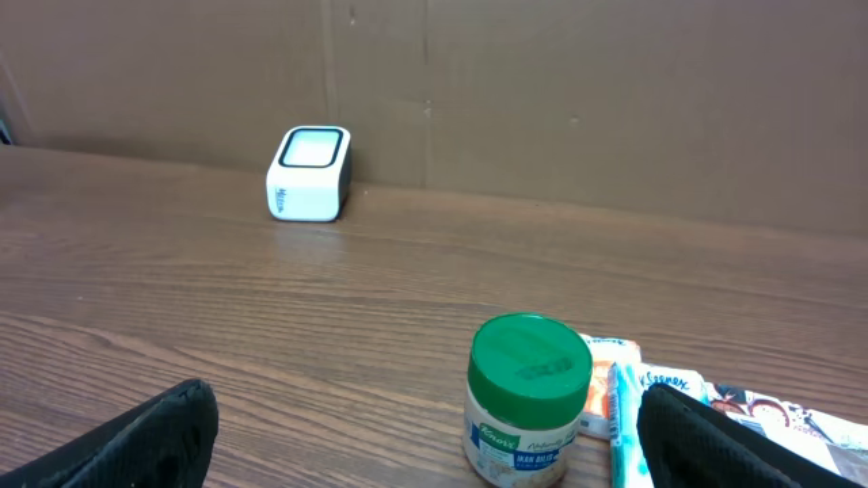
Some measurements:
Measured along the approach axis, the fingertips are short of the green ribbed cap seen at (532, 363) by 11.1 centimeters.
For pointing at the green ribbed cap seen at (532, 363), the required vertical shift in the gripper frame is down.
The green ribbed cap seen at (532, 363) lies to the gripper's right.
